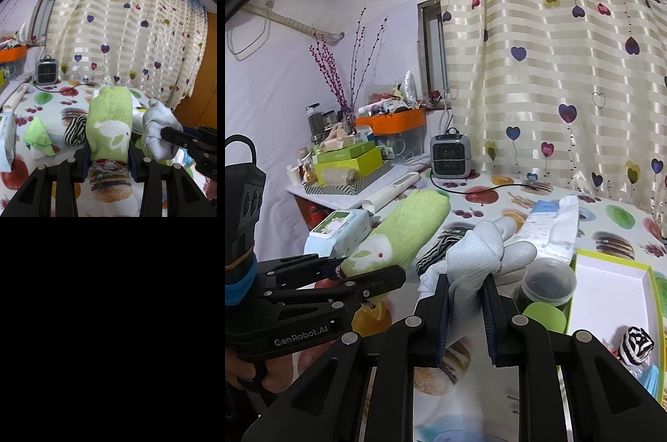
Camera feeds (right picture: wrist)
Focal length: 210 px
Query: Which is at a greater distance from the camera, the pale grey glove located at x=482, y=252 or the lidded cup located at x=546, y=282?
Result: lidded cup
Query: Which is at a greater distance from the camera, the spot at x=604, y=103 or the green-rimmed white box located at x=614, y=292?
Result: spot at x=604, y=103
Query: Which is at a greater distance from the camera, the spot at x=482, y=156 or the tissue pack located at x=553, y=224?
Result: spot at x=482, y=156
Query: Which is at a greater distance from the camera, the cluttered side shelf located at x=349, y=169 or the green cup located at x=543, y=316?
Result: cluttered side shelf
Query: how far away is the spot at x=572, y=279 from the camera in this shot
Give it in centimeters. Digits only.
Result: 20.8
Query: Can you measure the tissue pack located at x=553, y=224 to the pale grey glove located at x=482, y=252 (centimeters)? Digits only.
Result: 20.4
